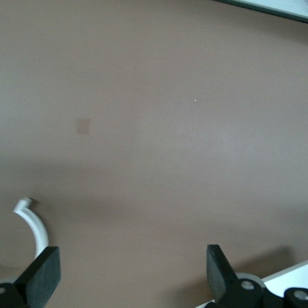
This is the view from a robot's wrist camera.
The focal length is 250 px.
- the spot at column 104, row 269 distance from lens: 469 mm
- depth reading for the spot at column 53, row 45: 447 mm
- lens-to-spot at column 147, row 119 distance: 469 mm
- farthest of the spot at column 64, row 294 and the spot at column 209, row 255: The spot at column 64, row 294
